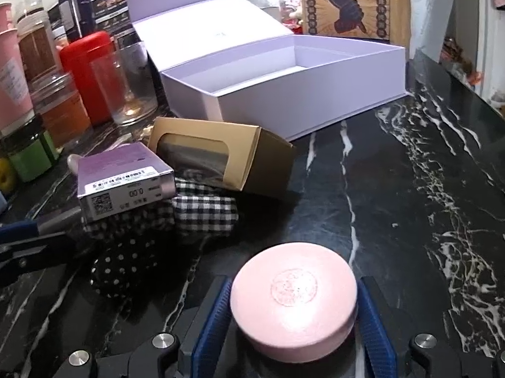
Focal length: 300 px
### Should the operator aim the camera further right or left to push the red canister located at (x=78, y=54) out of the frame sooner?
right

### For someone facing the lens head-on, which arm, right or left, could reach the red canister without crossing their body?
right

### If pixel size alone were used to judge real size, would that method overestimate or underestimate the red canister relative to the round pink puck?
underestimate

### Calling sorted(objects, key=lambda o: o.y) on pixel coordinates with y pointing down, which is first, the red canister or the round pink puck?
the red canister

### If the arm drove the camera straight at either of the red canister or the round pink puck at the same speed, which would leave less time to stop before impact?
the round pink puck

